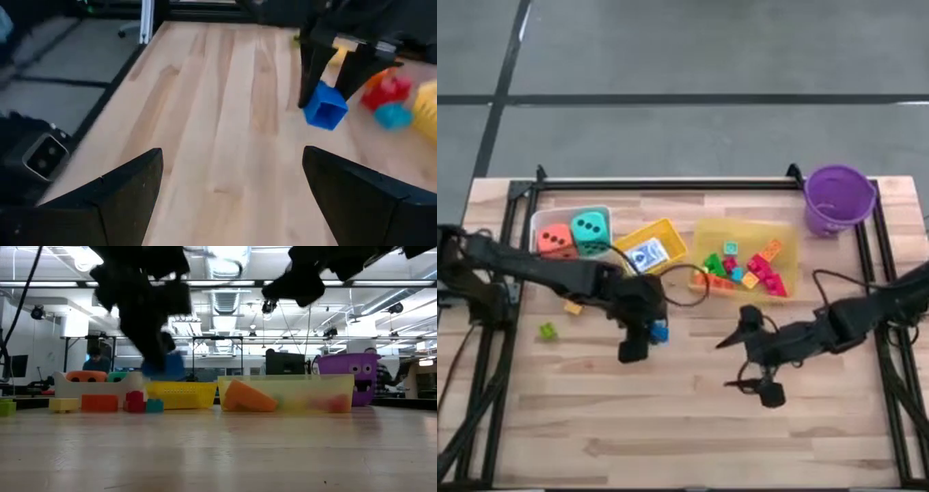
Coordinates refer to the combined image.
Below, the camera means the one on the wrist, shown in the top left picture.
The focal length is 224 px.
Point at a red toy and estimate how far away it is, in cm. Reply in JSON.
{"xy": [386, 92], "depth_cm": 30.9}
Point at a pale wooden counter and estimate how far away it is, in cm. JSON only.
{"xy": [225, 108], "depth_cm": 34.4}
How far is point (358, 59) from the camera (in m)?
0.227
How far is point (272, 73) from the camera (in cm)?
39.9
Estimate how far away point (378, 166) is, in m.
0.271
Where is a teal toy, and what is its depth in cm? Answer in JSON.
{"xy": [395, 116], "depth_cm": 29.6}
